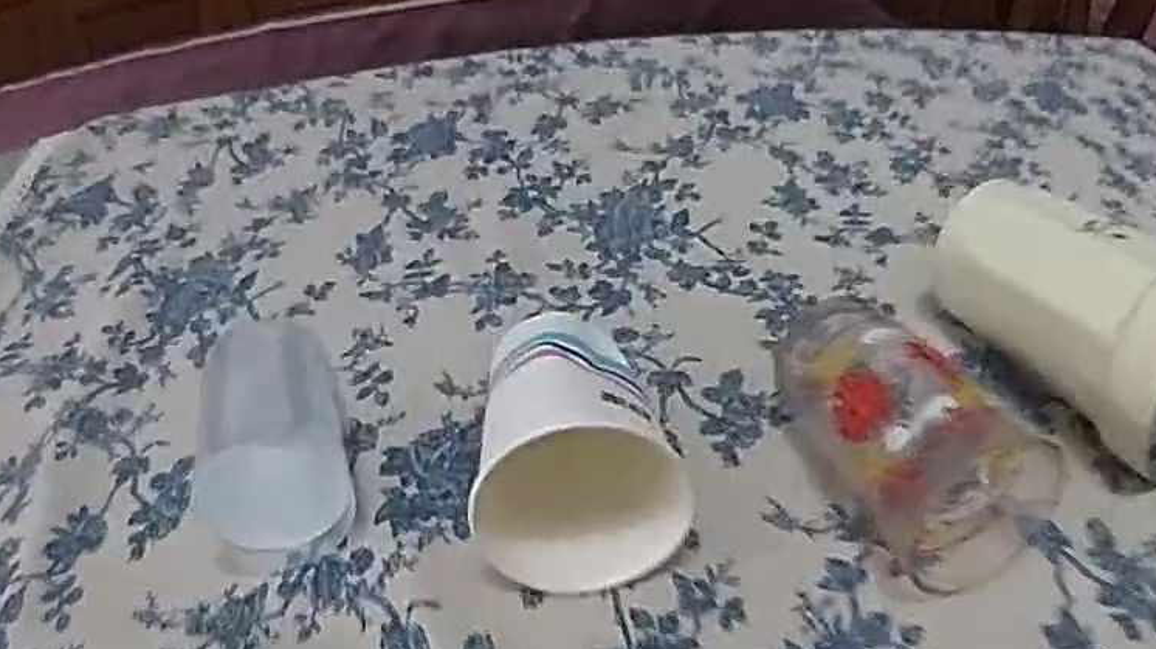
Input: From the camera's viewpoint, should the white paper cup at <583, 493> be moved left or right to close the sideways gap to the translucent plastic cup at <273, 479>?
Output: left
Input: If a gripper meant to grasp the leftmost of the white paper cup at <583, 493> or the translucent plastic cup at <273, 479> in the image slipped onto the other one, which did it end up grasping?
Output: the white paper cup
